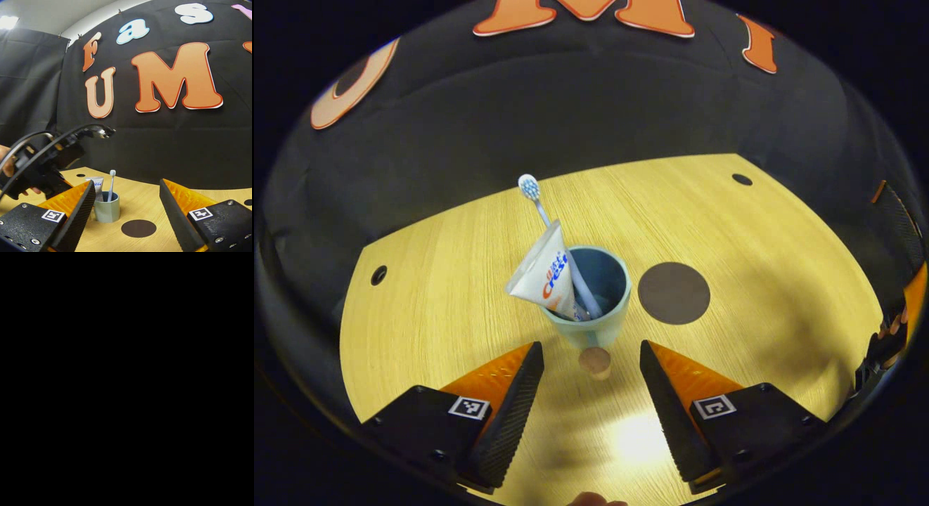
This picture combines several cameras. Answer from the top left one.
I want to know how far the surface at <72, 118> is from the surface at <119, 82>. Reply in plain English.
Answer: My estimate is 21.0 inches.
I want to know how far the cup at pixel <107, 211> is from the surface at <63, 93>. Reply in plain English.
Answer: My estimate is 41.1 inches.
I want to know how far the surface at <68, 44> is from the surface at <164, 80>. Reply in plain English.
Answer: My estimate is 49.8 inches.
I want to know how far the surface at <126, 27> is from the surface at <164, 64>. Reply in plain English.
Answer: My estimate is 18.6 inches.
Compared with the cup at pixel <107, 211>, is the surface at <164, 64> closer to the camera? (yes/no)
Answer: no
closer to camera: the surface at <119, 82> or the surface at <72, 118>? Reply in plain English.
Answer: I'd say the surface at <119, 82>.
The surface at <164, 80> vs the surface at <68, 44>: is the first one farther from the camera? (yes/no)
Answer: no
